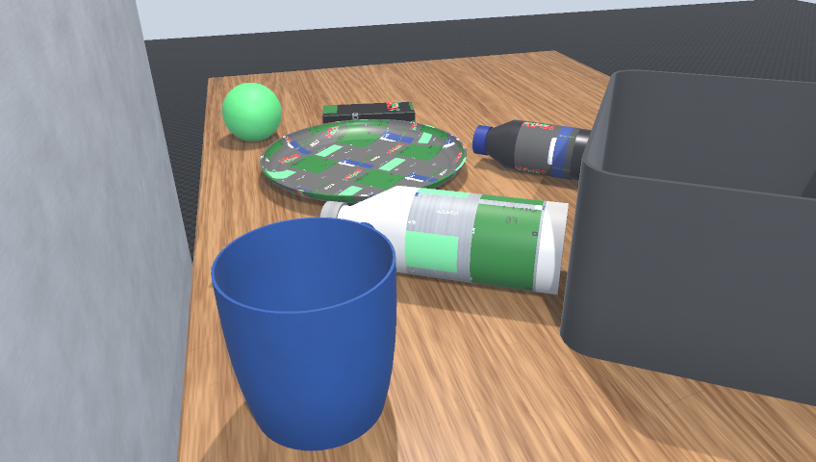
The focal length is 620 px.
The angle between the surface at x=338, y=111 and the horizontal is 1°.
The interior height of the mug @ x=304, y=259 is 8.6 cm.
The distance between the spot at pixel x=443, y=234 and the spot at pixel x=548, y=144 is 22.0 cm.
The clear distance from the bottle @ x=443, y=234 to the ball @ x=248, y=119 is 24.9 cm.
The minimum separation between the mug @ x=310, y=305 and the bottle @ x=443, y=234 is 3.6 cm.
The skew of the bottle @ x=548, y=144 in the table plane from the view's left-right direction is 26°.
